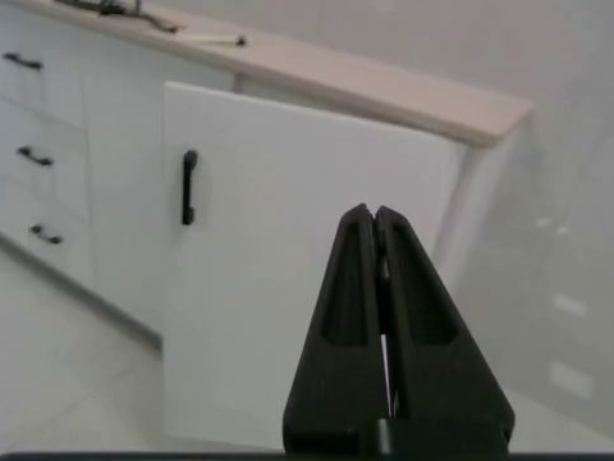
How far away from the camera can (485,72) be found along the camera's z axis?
3.377 ft

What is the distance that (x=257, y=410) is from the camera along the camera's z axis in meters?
0.80

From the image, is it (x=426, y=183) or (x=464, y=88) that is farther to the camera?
(x=464, y=88)

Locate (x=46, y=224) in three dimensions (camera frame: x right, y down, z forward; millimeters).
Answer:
(-703, -15, 1184)

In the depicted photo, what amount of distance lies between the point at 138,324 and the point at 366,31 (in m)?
1.04

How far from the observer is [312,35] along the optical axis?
1.24 m

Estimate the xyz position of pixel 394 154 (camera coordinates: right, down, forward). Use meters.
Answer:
(0.119, -0.102, 0.553)

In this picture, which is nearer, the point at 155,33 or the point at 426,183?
the point at 426,183

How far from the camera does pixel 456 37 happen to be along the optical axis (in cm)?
104.0

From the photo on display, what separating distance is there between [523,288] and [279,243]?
33.88 inches

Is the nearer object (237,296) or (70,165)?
(237,296)

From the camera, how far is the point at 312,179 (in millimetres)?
587

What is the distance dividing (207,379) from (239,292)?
211mm

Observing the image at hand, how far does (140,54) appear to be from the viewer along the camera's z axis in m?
0.80

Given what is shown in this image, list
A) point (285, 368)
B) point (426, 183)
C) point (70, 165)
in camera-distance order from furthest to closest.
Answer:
point (70, 165) → point (285, 368) → point (426, 183)

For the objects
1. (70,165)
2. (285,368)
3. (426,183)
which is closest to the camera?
(426,183)

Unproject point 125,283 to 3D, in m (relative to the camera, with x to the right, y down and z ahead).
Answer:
(-0.439, 0.131, 1.051)

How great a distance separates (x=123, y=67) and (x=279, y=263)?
1.690 ft

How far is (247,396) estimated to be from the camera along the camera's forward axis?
2.582 ft

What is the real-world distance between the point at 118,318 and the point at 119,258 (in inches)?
10.91

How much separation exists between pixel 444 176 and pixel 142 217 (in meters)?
0.67

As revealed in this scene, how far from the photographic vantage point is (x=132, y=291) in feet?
3.44

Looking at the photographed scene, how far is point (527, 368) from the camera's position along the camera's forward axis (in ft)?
4.02
